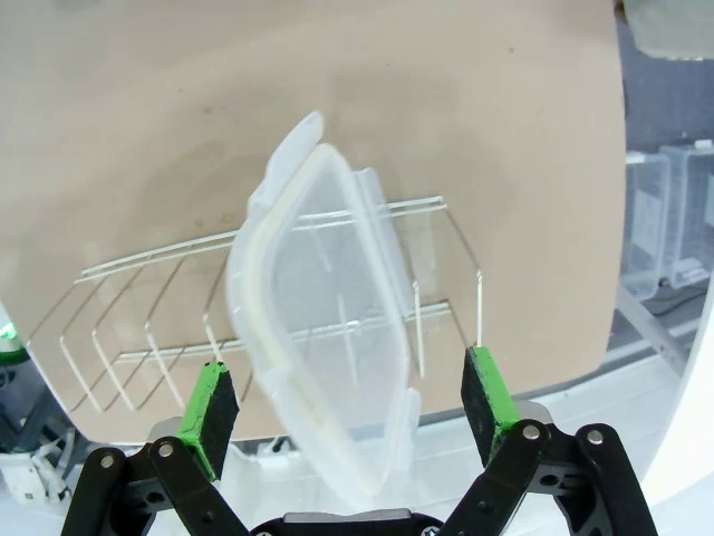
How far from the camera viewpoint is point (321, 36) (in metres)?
0.23

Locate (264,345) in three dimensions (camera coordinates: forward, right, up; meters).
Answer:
(0.130, -0.030, -0.023)

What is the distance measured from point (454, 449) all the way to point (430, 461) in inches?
4.21

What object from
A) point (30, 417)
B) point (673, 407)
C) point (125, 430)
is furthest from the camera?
point (30, 417)

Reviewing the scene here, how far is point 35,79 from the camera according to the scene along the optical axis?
220 mm

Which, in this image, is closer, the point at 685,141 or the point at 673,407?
the point at 673,407

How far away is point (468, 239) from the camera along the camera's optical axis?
294mm

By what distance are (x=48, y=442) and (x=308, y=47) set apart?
202.7cm

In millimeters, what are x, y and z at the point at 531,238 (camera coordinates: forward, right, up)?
(294, 135, 29)

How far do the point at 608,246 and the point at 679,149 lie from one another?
127.2cm

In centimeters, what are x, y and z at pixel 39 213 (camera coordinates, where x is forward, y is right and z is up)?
(27.0, -27.2, 5.3)

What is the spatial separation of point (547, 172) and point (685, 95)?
4.688ft

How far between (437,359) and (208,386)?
255mm

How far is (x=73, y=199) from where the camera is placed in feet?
0.88

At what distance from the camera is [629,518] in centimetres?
6.1

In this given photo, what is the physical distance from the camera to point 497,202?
0.924 feet

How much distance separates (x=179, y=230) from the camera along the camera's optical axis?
0.930 ft

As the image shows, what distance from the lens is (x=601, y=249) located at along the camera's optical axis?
0.984 feet

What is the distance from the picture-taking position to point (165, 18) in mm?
215

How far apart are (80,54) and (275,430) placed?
373mm

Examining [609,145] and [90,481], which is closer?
[90,481]

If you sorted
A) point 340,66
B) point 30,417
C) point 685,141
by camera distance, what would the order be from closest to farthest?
point 340,66 → point 685,141 → point 30,417
